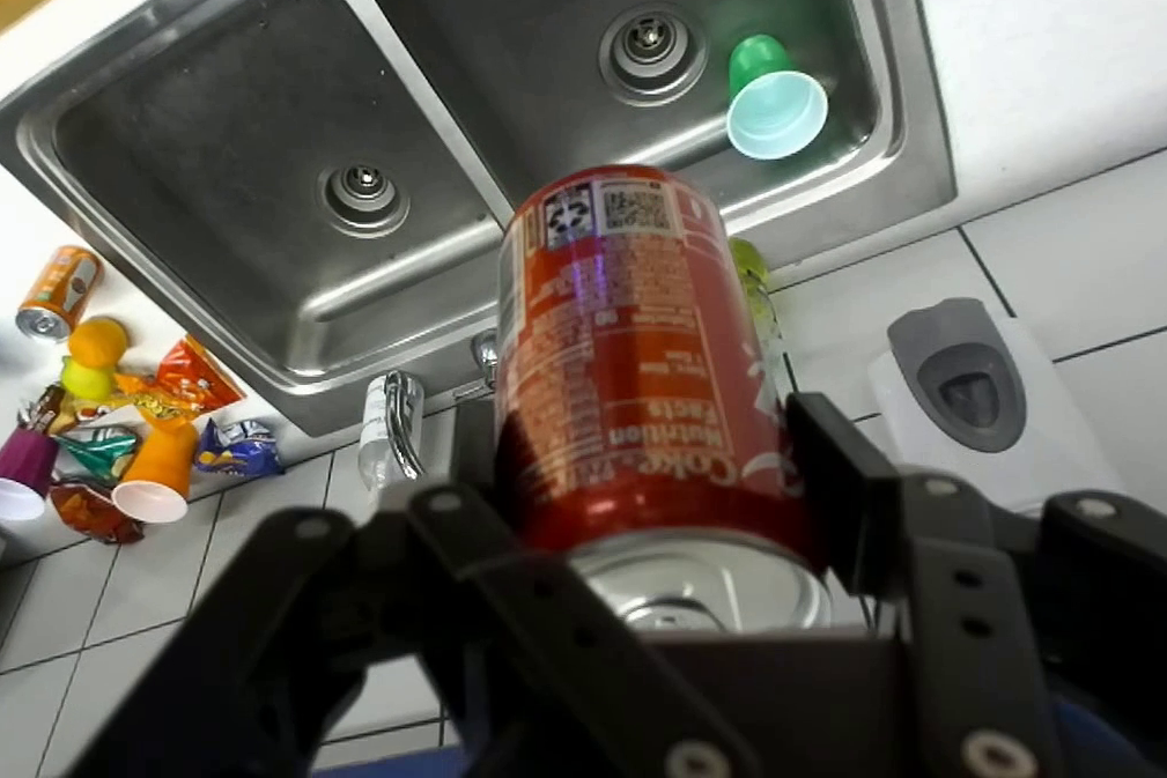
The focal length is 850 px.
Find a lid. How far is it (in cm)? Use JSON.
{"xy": [687, 579], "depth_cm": 12.8}
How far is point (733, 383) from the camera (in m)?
0.145
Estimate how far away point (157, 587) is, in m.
1.177
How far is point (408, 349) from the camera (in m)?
1.031
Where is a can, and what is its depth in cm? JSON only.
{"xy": [49, 313], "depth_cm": 89.1}
